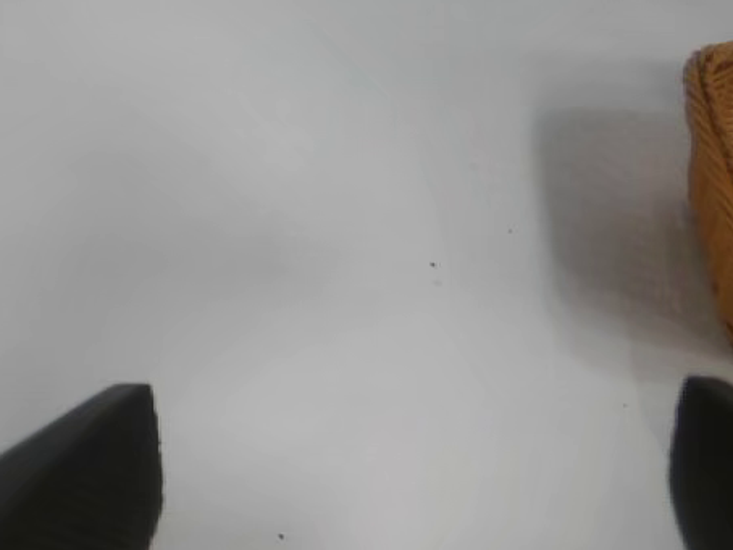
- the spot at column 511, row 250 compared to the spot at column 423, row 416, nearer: The spot at column 423, row 416
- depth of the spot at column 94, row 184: 19.4 in
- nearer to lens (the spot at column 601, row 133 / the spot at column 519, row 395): The spot at column 519, row 395
